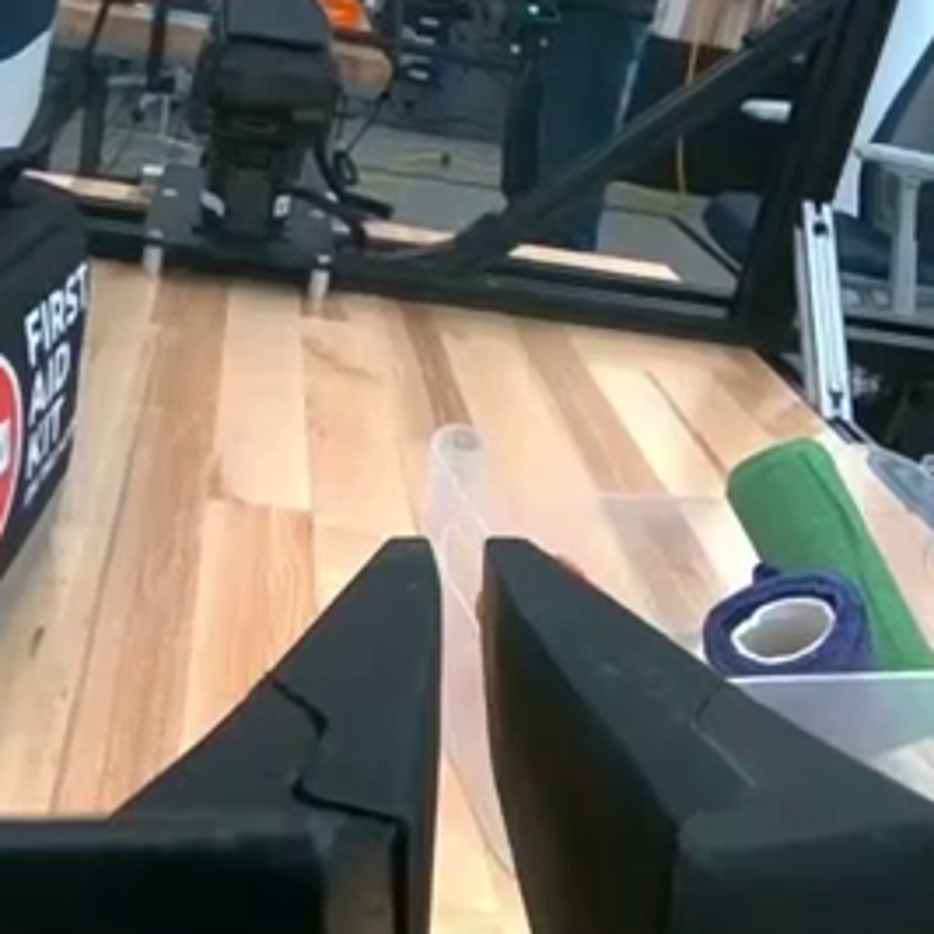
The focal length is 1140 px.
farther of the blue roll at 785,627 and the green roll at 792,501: The green roll
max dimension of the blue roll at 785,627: 4 cm
